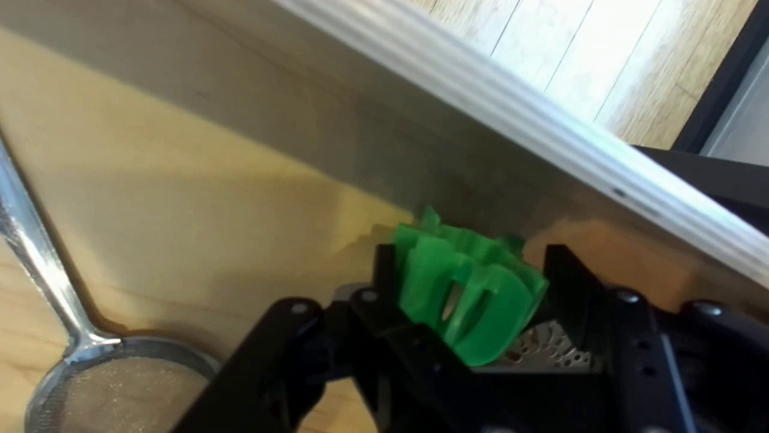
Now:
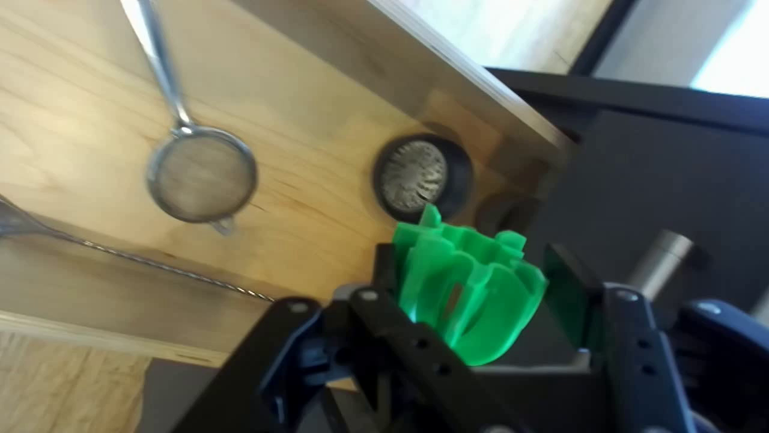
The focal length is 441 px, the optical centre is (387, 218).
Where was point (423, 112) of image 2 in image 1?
hidden
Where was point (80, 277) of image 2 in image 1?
out of view
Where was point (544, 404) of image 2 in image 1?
on the gripper
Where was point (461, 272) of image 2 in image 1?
moved
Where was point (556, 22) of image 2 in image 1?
[679, 51]
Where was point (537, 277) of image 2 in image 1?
on the gripper
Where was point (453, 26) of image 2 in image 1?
[547, 67]
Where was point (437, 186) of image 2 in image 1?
hidden
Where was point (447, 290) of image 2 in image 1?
moved
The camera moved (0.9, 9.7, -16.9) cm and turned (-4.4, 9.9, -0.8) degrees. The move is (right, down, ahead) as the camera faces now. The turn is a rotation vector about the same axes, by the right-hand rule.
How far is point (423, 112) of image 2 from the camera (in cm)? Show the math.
Match in image 1: hidden, so can't triangulate
Depth by eye ≈ 39.8 cm
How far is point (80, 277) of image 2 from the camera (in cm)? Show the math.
Match in image 1: out of view, so can't triangulate
Depth by eye ≈ 29.5 cm
